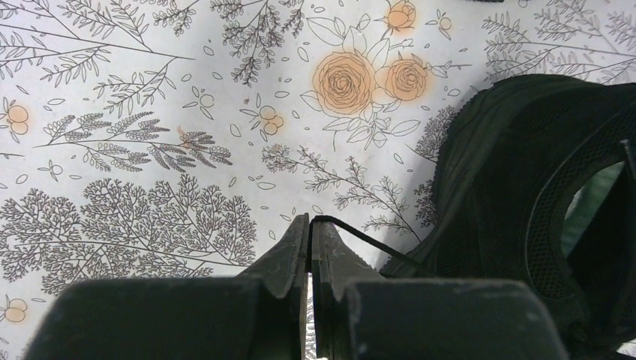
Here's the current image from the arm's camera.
Which of the black low-top sneaker at 495,165 and the spot at pixel 169,250 is the camera farther from?

The spot at pixel 169,250

Which of the spot at pixel 580,139 and the spot at pixel 114,130 is the camera farther from?

The spot at pixel 114,130

Which of the spot at pixel 542,277 and the spot at pixel 218,32 is the camera farther from?

The spot at pixel 218,32

Which of the spot at pixel 561,271 and the spot at pixel 249,243 is the camera farther from?

The spot at pixel 249,243

Now find how far the black low-top sneaker at 495,165 is from the spot at pixel 542,277.

55 mm

Estimate the true distance between the spot at pixel 561,271 and the spot at pixel 169,250.

208 mm

How far is the spot at pixel 580,139 away from the spot at pixel 114,130?

241 mm

